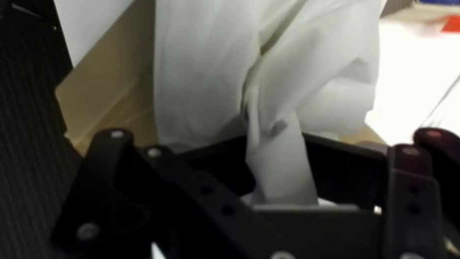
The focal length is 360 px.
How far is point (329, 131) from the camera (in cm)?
13.8
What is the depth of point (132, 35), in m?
0.23
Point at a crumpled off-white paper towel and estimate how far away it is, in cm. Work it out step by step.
Location: (306, 53)
Opposite edges: (154, 50), (378, 55)
Apparent span = √((378 − 154)² + (55 − 50)²) = 224 px
Actual span ≈ 8.2 cm
Distance from the camera = focal length × actual span ÷ apparent span = 360 × 8.2 ÷ 224 = 13.2 cm
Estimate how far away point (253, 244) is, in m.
0.07
